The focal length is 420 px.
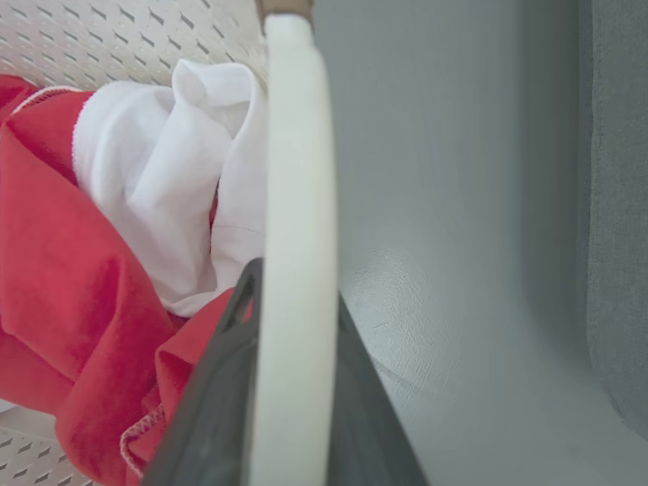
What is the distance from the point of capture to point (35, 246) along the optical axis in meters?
0.135

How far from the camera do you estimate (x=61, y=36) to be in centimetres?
15.7

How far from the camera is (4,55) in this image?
0.164 meters

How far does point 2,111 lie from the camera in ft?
0.566

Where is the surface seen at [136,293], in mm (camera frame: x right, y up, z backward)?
(-66, -18, -142)

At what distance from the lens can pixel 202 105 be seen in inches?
5.96

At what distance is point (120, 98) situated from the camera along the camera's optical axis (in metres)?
0.153

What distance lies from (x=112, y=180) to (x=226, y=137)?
0.046 meters

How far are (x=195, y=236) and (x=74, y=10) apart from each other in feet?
0.309

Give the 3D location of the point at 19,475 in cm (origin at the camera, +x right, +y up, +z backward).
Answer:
(-13.0, -9.9, -16.2)

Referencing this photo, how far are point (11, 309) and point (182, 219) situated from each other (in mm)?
67

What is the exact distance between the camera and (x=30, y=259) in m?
0.135

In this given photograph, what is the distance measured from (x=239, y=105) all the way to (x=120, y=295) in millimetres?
80

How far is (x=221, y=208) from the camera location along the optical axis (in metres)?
0.164

